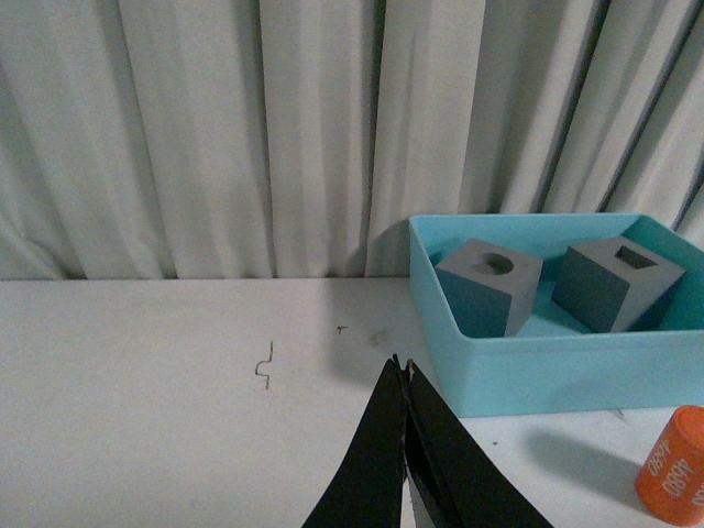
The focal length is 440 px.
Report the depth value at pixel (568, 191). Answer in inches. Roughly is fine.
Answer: 22 inches
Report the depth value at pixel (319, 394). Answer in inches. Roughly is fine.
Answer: 17 inches
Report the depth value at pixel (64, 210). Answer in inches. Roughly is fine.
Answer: 21 inches
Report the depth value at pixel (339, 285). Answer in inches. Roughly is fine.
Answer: 24 inches
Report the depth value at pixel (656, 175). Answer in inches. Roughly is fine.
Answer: 22 inches
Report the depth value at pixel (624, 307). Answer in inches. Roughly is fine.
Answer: 19 inches
